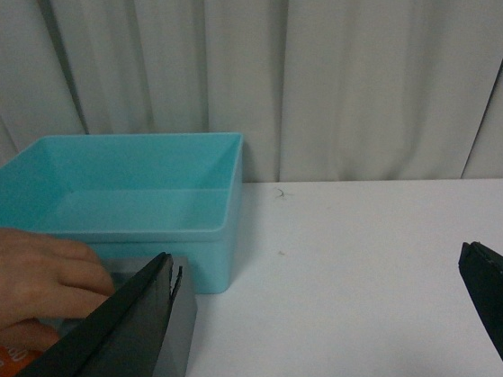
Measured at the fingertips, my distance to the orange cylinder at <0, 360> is 13.8 in.
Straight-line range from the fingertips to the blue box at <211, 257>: 11.6 in.
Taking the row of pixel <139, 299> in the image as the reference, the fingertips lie above it.
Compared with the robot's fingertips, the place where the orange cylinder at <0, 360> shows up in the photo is lower.
